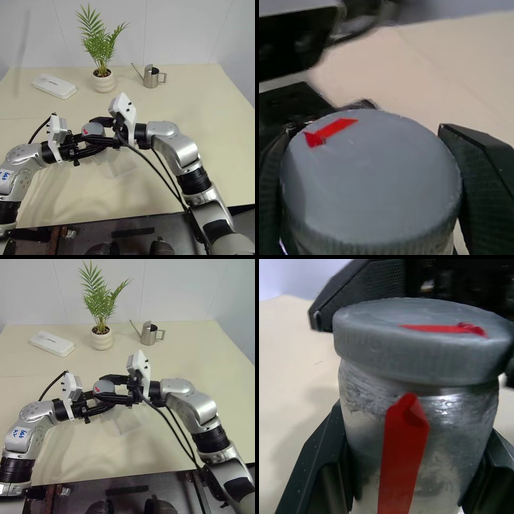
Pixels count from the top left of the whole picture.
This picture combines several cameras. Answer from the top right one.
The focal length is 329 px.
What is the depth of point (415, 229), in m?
0.069
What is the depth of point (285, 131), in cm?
9.6
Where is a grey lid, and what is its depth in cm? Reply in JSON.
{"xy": [370, 187], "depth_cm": 7.6}
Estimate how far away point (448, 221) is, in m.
0.072
